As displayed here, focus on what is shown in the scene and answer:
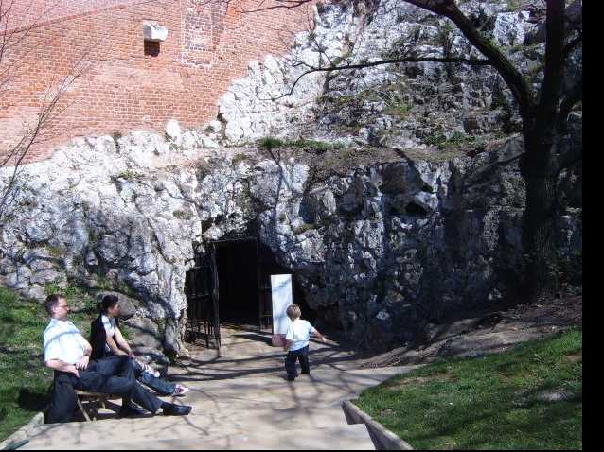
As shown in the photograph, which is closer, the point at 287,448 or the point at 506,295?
the point at 287,448

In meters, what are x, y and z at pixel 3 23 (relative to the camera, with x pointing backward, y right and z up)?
(-10.97, -5.16, 3.51)

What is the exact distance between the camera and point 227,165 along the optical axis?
13347mm

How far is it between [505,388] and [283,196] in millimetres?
8056

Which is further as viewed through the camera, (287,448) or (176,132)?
(176,132)

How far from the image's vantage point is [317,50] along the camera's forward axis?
53.3 ft

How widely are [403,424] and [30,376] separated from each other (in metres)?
4.43

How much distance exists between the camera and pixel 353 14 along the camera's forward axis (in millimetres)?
17410

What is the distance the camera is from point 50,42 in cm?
1156

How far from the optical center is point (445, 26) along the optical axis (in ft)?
52.7

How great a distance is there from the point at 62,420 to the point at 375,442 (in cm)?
293

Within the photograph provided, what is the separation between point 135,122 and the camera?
499 inches

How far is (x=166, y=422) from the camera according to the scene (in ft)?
20.8

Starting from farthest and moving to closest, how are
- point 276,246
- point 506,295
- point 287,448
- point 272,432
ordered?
point 276,246
point 506,295
point 272,432
point 287,448

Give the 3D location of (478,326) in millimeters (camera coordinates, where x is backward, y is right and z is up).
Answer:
(-9525, 2576, -1472)

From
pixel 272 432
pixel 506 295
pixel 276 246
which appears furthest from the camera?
pixel 276 246

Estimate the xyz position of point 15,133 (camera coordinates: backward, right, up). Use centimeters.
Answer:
(-1105, -498, 161)

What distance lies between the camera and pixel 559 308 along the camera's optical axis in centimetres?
891

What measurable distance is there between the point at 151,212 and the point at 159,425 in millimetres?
6274

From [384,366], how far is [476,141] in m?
5.88

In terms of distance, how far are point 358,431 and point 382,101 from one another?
10.8 m

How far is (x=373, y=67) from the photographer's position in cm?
1576

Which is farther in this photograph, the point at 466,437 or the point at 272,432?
the point at 272,432
